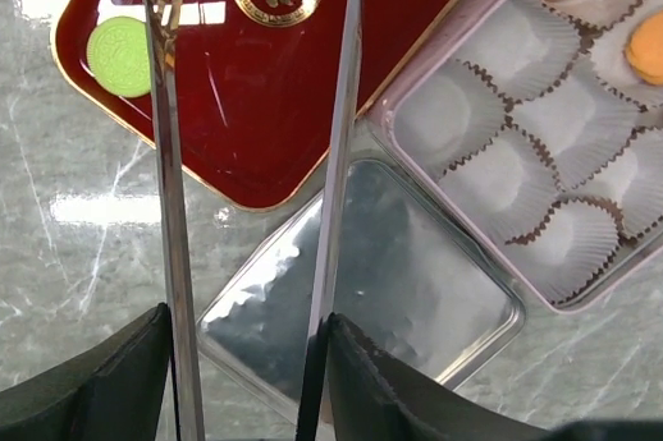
**If I drag the orange cookie seen at (652, 50) straight toward the small green cookie seen at (118, 41), which way does it move in the image, right or left?**
left

**If the arm adds an item to the right end of the row formed by the small green cookie seen at (118, 41) and the orange cookie seen at (652, 50), which one does it go next to, the orange cookie seen at (652, 50) or the small green cookie seen at (118, 41)?**
the orange cookie

